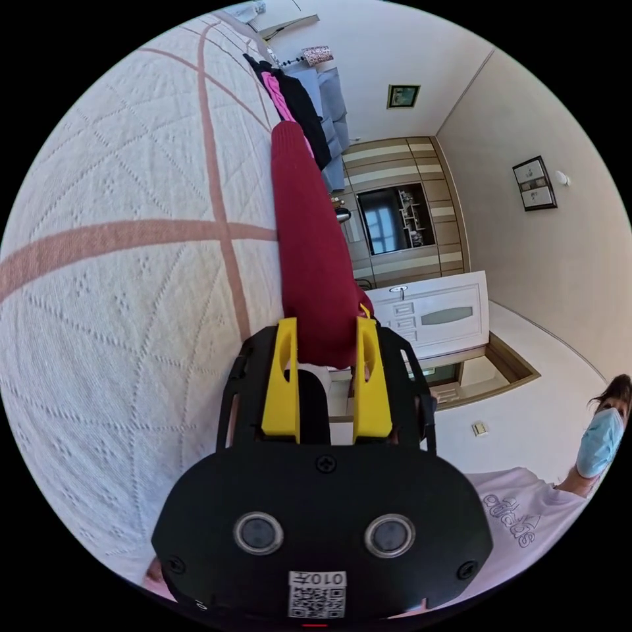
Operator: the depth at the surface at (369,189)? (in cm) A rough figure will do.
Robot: Somewhere near 294 cm.
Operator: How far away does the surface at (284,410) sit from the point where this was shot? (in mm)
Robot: Roughly 69 mm from the viewpoint.
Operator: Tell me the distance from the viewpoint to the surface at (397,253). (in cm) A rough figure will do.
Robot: I'd say 328 cm.
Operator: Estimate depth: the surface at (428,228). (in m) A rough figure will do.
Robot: Maybe 3.01 m.
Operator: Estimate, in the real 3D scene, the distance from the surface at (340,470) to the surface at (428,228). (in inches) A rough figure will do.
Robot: 163 in or so.
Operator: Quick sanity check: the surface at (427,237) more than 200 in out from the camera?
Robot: No
